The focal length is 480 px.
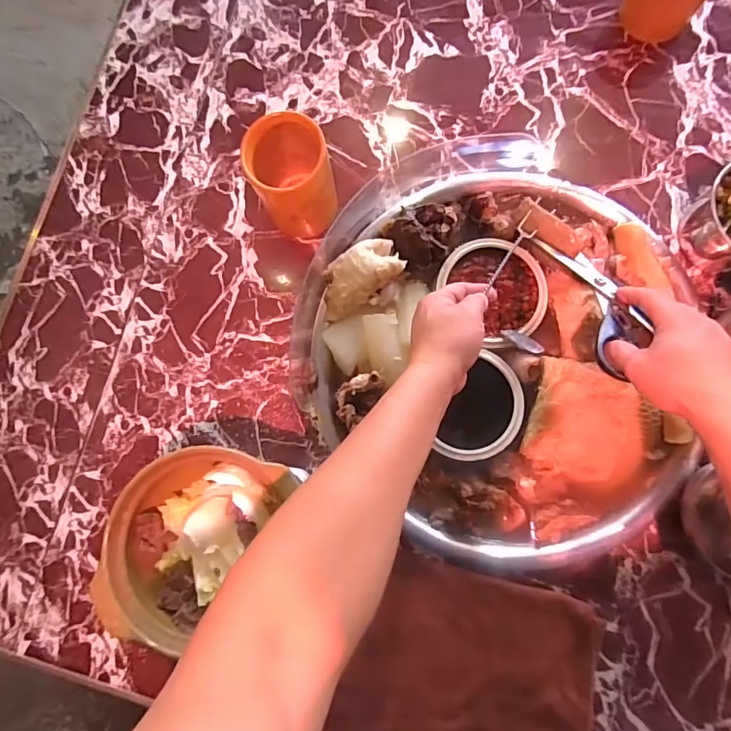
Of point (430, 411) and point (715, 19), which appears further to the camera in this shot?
point (715, 19)

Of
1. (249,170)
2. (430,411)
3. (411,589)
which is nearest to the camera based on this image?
(430,411)

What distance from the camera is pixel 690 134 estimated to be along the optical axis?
567mm

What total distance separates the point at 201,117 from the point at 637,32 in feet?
1.85

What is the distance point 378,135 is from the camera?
1.936ft

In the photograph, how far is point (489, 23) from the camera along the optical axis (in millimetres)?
601

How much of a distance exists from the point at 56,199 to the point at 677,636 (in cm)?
88.0

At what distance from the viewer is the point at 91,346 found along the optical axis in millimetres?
575

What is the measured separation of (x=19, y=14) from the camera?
64.33 inches

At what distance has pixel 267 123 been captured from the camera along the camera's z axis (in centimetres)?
46.9

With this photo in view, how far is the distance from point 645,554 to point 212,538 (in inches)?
17.64

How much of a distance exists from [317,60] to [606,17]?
1.225ft

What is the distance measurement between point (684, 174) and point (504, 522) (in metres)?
0.46

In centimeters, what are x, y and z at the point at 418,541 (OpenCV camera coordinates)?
(5.7, 19.0, 52.6)

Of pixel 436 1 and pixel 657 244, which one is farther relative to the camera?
pixel 436 1

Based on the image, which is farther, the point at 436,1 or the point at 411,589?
the point at 436,1

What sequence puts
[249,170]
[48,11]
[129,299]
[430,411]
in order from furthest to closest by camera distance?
1. [48,11]
2. [129,299]
3. [249,170]
4. [430,411]

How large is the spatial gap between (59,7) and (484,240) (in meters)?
1.99

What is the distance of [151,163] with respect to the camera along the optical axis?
60.4cm

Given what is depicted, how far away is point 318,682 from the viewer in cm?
27.8

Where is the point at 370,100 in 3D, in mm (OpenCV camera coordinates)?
(6, -339, 596)

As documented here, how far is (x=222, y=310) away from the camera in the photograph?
571 mm

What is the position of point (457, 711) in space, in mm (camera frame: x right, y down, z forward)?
(94, 351, 499)
